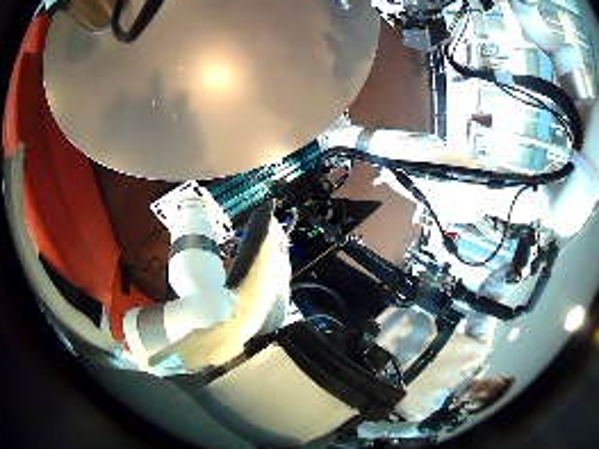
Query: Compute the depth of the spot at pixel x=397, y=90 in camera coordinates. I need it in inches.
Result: About 52.8in.
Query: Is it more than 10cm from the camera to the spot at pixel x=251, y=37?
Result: Yes.
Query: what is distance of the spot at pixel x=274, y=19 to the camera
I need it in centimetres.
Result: The camera is 16.3cm from the spot at pixel x=274, y=19.
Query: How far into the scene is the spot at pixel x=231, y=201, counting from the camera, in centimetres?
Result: Estimated at 41.8cm.
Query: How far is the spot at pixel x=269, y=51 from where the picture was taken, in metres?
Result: Roughly 0.204m.
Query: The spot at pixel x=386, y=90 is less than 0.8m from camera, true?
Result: No.
